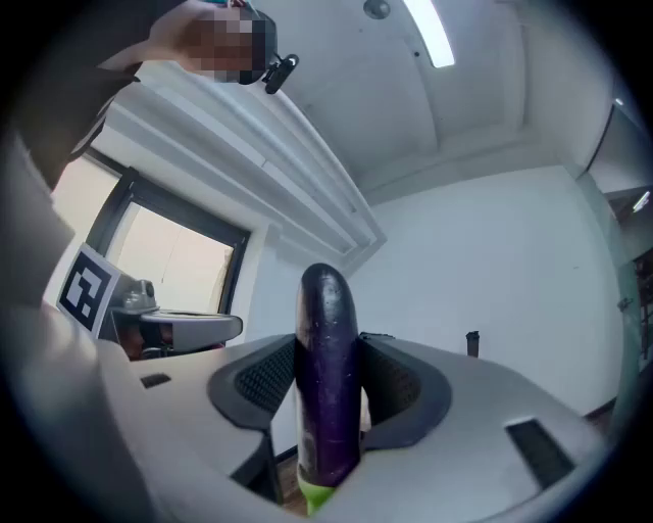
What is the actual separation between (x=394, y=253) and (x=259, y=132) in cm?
149.2

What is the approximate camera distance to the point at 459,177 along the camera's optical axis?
4.331 feet

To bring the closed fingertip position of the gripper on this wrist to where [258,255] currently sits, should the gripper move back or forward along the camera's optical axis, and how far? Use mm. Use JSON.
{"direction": "forward", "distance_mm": 820}

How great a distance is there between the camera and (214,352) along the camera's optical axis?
6.1cm

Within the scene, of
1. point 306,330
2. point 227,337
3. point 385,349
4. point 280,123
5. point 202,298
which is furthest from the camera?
point 202,298

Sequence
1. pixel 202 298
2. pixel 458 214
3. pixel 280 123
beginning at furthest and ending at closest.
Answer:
pixel 458 214, pixel 202 298, pixel 280 123

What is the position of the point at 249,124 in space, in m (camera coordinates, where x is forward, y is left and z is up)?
(0.581, 0.388, 0.681)

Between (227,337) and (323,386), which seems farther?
(227,337)

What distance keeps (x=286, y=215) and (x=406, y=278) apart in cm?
121.7

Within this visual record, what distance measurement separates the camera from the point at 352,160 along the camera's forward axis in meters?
2.075

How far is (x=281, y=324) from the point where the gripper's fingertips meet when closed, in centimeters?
103.5

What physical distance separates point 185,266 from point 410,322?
178.7 cm

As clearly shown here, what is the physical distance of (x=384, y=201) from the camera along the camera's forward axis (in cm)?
177.5

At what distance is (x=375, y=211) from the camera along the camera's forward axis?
5.898ft

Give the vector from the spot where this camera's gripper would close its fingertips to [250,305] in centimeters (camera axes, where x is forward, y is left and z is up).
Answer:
(69.2, 42.0, -21.5)

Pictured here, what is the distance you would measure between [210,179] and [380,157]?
2221 mm

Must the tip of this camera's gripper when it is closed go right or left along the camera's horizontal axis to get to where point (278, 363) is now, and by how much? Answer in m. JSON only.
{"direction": "left", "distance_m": 0.021}

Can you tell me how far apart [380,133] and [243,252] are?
2169mm

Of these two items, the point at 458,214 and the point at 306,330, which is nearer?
the point at 306,330

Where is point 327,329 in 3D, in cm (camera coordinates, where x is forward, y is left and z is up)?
(9.4, -0.1, -4.6)

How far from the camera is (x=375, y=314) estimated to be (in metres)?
1.407

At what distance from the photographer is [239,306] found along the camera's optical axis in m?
0.865

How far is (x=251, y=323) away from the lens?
0.778 m

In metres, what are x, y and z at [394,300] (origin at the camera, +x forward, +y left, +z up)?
(1.350, -0.644, -0.398)

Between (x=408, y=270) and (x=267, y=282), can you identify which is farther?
(x=408, y=270)

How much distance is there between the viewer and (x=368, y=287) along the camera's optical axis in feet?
5.075

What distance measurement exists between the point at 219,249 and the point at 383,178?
7.265 feet
